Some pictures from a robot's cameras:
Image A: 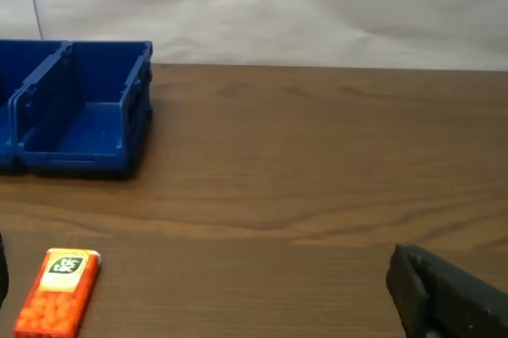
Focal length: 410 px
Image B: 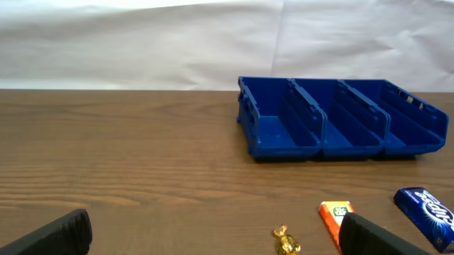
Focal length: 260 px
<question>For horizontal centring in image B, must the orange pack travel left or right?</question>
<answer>Left</answer>
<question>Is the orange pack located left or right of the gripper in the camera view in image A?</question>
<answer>Left</answer>
